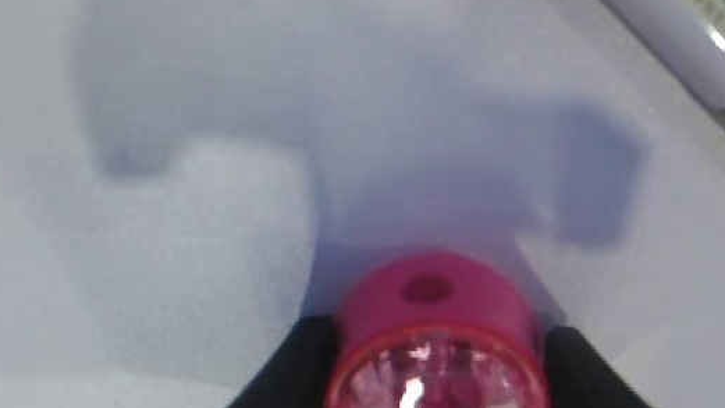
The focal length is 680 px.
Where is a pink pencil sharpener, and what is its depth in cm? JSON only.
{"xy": [440, 397], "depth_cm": 10.2}
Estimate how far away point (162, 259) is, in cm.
10.9
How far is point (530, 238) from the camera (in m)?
0.111
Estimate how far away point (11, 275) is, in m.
0.109
